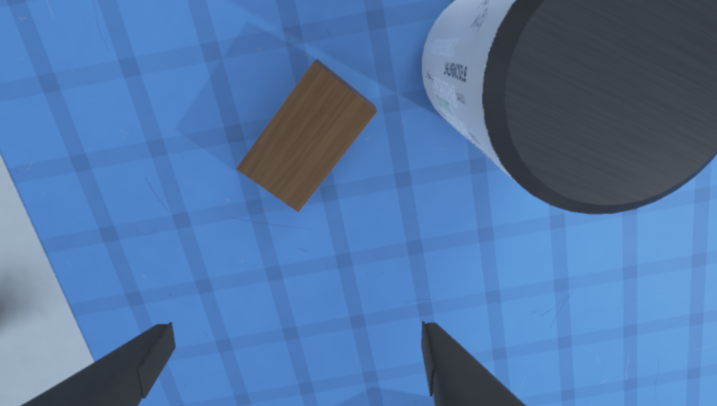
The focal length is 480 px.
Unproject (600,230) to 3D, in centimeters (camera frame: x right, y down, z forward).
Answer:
(13.0, 1.5, 25.2)

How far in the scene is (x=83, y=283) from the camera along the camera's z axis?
261mm

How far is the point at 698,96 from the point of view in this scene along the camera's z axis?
10.9 centimetres

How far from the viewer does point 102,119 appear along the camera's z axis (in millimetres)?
233

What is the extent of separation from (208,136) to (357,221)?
0.279ft

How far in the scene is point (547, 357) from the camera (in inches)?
10.95

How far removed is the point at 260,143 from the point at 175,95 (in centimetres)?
5.2

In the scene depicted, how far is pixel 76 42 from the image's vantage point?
221 millimetres

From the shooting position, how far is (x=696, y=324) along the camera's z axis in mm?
271

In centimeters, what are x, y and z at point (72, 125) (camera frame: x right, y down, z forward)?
(-13.7, -3.7, 23.3)

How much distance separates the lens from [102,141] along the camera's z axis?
236mm

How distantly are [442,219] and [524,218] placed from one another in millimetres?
44

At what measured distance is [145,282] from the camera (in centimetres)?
26.1

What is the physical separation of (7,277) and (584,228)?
4.470 ft

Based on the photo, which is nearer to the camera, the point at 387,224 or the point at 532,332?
the point at 387,224

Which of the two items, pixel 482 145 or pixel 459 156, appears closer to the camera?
pixel 482 145

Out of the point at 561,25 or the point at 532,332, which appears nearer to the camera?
the point at 561,25

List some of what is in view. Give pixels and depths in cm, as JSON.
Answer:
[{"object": "block", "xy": [307, 136], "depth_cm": 21.2}, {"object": "can", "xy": [596, 80], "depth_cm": 10.8}]
